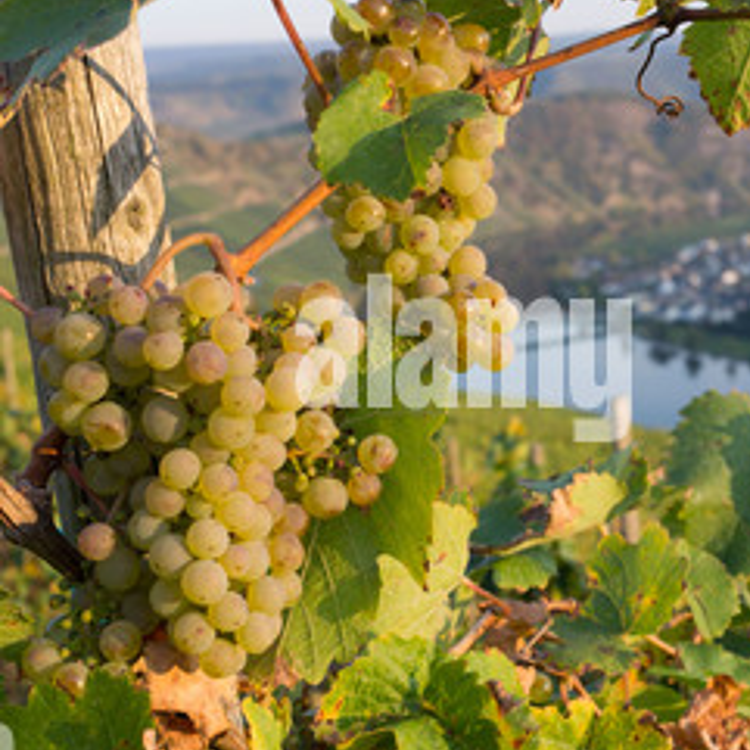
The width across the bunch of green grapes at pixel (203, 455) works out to 5.1 inches.
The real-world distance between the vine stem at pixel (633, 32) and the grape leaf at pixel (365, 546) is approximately 9.9 inches.
